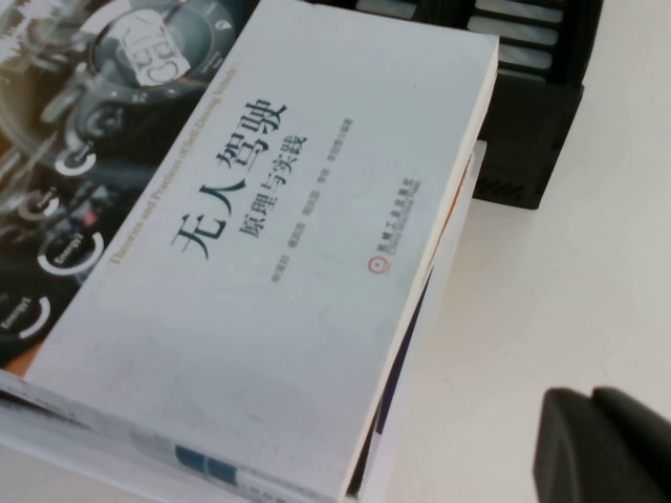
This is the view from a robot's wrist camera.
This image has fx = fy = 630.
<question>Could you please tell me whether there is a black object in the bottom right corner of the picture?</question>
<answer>Yes, there is a blurry black object in the bottom right corner.</answer>
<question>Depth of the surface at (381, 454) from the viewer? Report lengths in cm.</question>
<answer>roughly 25.3 cm</answer>
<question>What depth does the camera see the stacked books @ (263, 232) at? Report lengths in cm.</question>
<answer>roughly 21.6 cm</answer>
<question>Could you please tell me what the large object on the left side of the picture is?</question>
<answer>It is a book with a mostly white cover and Chinese writing on it.</answer>
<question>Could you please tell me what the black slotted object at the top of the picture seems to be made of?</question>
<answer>It seems to be made of black plastic.</answer>
